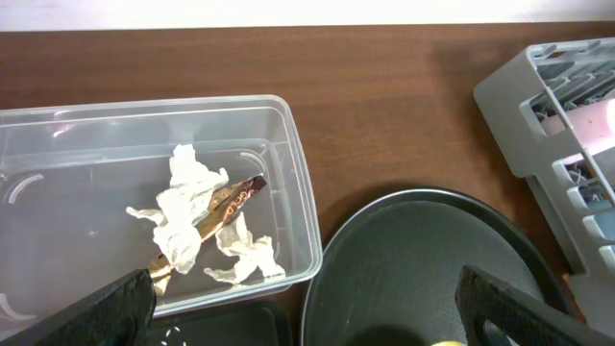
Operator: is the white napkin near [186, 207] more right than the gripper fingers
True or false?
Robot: false
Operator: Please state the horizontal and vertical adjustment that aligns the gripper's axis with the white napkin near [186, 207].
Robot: 12.8 cm left, 10.4 cm down
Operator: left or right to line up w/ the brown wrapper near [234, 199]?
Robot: left
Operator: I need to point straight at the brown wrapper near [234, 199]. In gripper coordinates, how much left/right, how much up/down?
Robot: 8.1 cm left, 10.7 cm down
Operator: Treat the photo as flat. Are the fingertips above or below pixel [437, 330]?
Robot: above
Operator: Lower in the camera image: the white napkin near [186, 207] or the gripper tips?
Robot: the gripper tips
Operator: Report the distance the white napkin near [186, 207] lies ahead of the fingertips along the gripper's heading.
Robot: about 20.9 cm
